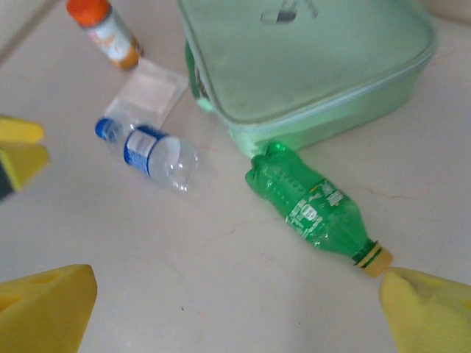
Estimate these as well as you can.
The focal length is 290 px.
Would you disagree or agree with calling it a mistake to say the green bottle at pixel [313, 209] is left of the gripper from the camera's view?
agree
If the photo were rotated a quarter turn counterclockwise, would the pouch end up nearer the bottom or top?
top
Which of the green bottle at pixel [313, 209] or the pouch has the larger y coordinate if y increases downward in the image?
the green bottle
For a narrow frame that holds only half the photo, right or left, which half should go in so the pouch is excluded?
left
